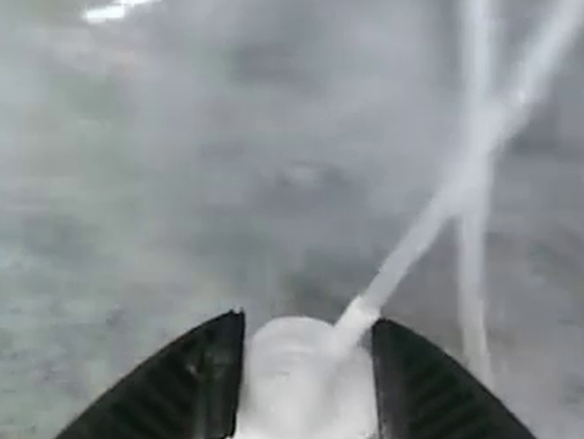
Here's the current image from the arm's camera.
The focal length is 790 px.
- Say which is more distant from the camera: the surface at 542,260 or the surface at 44,386.
- the surface at 44,386
- What's the depth of the surface at 196,309 in this frame?
- 13.3 cm
- Depth of the surface at 449,124 from the viewer?
- 10.7 cm
- From the camera's point of view, is the surface at 537,245 more than 6 cm away? Answer yes or no.
- yes
- Compute the depth of the surface at 583,215 in camera coordinates.
- 11.3 cm
